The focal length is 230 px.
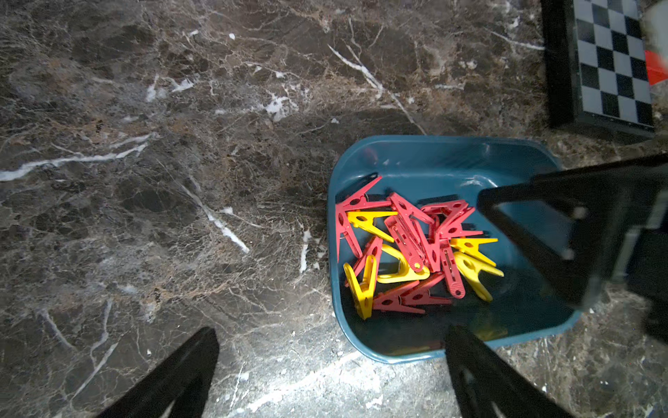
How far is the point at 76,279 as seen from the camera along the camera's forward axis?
193 millimetres

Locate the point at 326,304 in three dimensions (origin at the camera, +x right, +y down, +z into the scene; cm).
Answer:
(-0.2, 9.4, 23.1)

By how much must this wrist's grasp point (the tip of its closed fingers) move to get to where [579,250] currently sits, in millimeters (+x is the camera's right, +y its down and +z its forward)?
(126, -28, 22)

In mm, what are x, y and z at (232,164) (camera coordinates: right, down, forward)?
(-94, -36, 231)

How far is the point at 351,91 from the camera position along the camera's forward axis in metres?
0.269

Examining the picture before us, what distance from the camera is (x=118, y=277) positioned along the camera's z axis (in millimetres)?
199

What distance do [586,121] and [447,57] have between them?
0.637ft

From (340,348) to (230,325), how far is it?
0.344ft

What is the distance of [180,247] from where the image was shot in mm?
211

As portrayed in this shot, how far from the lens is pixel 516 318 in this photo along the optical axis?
224 millimetres

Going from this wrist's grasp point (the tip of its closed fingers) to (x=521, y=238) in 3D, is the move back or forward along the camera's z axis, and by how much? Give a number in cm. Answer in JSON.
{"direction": "forward", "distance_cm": 5.1}

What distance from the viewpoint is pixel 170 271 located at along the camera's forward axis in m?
0.207

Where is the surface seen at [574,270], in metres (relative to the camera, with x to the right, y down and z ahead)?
(0.125, 0.032, 0.119)

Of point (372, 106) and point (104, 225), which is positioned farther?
point (372, 106)

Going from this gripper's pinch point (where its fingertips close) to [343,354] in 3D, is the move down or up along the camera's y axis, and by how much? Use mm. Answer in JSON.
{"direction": "down", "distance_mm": 87}

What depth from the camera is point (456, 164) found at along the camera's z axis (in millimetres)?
260

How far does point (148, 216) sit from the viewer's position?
8.25 inches

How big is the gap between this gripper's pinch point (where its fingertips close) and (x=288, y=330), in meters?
0.144

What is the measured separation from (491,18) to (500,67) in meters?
0.070

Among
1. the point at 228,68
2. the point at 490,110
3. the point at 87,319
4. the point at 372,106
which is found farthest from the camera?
the point at 490,110

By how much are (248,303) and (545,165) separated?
318 mm

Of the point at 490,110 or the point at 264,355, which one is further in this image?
the point at 490,110

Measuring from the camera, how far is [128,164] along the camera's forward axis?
0.212 meters

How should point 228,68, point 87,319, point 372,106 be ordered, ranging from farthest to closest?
point 372,106, point 228,68, point 87,319

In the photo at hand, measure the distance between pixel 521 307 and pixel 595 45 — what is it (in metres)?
0.356

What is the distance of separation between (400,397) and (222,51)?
37.6 centimetres
